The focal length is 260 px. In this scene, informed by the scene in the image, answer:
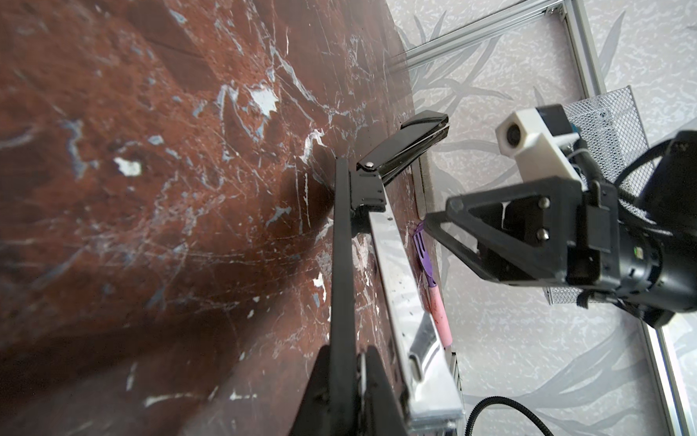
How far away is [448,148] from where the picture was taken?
2.241ft

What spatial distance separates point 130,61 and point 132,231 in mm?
51

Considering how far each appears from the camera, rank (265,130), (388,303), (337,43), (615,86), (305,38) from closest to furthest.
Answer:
(388,303), (265,130), (305,38), (337,43), (615,86)

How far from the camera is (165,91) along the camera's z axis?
3.57 inches

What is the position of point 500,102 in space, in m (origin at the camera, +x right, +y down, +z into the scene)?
(0.372, -0.266, 0.638)

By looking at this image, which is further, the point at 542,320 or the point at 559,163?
the point at 542,320

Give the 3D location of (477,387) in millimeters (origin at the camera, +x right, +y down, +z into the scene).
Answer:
(308, 377, 635)

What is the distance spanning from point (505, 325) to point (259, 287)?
673 mm

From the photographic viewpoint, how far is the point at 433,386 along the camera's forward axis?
0.266 feet

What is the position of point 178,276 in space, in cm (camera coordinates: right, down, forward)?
(-5.6, 1.8, 8.7)

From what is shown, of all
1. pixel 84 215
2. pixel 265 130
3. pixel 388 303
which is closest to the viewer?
pixel 84 215

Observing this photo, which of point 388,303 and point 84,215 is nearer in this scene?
point 84,215

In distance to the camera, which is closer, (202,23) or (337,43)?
(202,23)

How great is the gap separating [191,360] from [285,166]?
94 millimetres

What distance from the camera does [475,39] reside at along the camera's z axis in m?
0.656

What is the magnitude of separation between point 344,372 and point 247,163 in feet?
0.299

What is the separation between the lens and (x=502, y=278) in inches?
8.98

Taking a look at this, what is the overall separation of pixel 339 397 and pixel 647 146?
0.762 m

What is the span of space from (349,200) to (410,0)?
2.017 feet

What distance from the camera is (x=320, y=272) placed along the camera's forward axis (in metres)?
0.164

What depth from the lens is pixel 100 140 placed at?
7.2cm

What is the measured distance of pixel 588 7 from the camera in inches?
22.38

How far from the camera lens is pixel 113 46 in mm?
78
